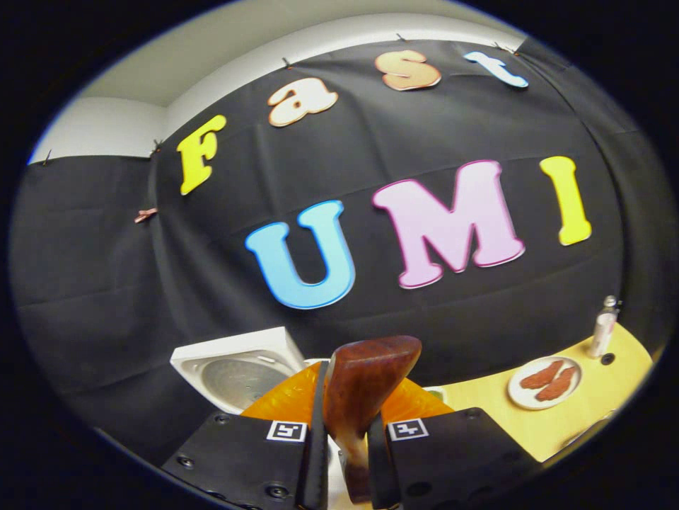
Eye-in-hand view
[request] Tell me the distance from the camera to the spot at pixel (305, 176). (in meters) Number only.
[reply] 0.609
[request] Tell me the distance from the camera to the spot at pixel (259, 328). (in meters) Number only.
[reply] 0.653
[request] Tell me the distance from the camera to the spot at pixel (380, 95). (in meters) Number only.
[reply] 0.524
[request] Tell me the distance from the camera to the spot at pixel (414, 168). (in meters) Number only.
[reply] 0.528
[request] Tell me the distance from the camera to the spot at pixel (241, 346). (in meters) Number only.
[reply] 0.264
